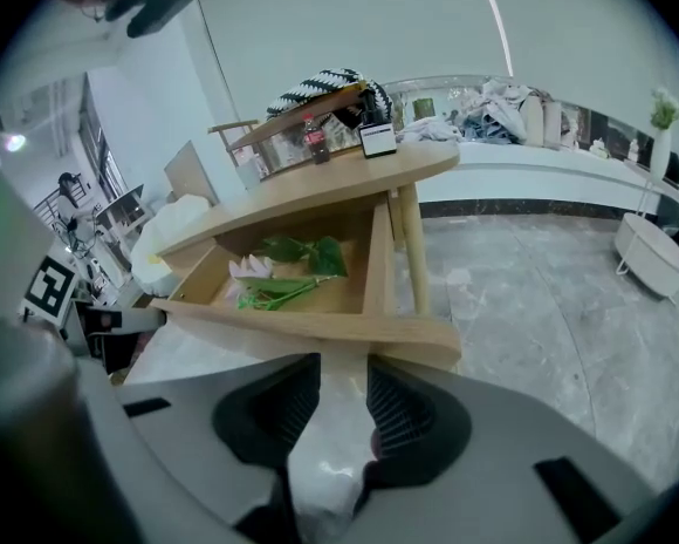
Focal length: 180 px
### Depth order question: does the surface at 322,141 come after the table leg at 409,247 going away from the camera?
Yes

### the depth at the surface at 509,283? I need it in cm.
Around 47.8 cm

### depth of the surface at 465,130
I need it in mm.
Around 734 mm

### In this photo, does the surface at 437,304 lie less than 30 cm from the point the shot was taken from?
No

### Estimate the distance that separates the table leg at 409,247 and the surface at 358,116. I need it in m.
Around 0.806 m

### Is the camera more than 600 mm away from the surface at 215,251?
No

